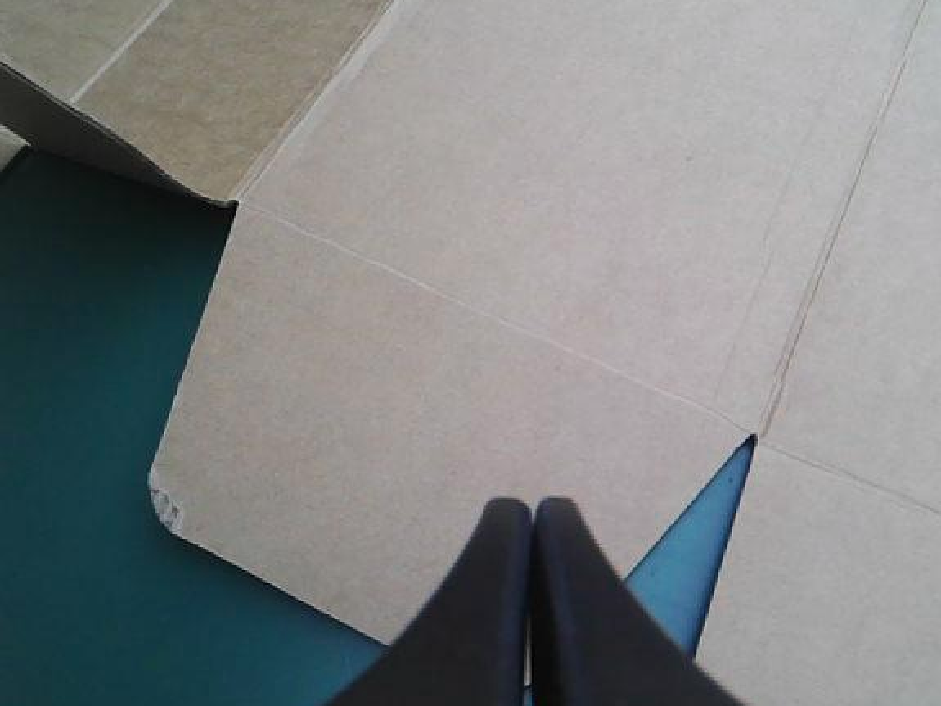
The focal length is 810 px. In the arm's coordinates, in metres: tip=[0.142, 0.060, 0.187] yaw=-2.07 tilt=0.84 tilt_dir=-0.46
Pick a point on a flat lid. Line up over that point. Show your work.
Flat lid: at (540, 185)
Going straight down, the gripper lands at: (540, 649)
Error right in the image ≈ 0.000 m
Error up in the image ≈ 0.153 m
Image right, in the arm's axes = (cos(yaw), sin(yaw)) = (cos(-2.07), sin(-2.07)) = (-0.479, -0.878)
Image up, in the arm's axes = (-sin(yaw), cos(yaw)) = (0.878, -0.479)
Move = error right · image right + error up · image up = 0.000 · (-0.479, -0.878) + 0.153 · (0.878, -0.479) = (0.134, -0.073) m
New position = tip + move = (0.142, 0.060) + (0.134, -0.073) = (0.276, -0.013) m
Length of the move = √(0.134² + (-0.073)²) = 0.153 m
Lined up to begin with (within 0.02 m)? 0.153 ≥ 0.02, so no
